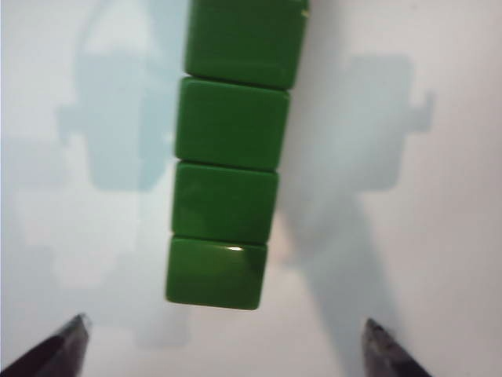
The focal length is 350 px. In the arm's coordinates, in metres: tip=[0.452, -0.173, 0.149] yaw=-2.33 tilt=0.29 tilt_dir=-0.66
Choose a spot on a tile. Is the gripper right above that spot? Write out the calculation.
Tile: at (230, 123)
Spot straight below the gripper: (241, 245)
Offset right in the picture ≈ -0.005 m
Offset up in the picture ≈ 0.053 m
Picture right, in the arm's axes = (cos(yaw), sin(yaw)) = (cos(-2.33), sin(-2.33)) = (-0.688, -0.725)
Picture up, in the arm's axes = (-sin(yaw), cos(yaw)) = (0.725, -0.688)
Move = offset right × picture right + offset up × picture up = -0.005 × (-0.688, -0.725) + 0.053 × (0.725, -0.688) = (0.042, -0.033) m
New position = tip + move = (0.452, -0.173) + (0.042, -0.033) = (0.494, -0.206) m
Distance to move = √(0.042² + (-0.033)²) = 0.053 m
Lined up (within 0.02 m)? 0.053 ≥ 0.02, so no
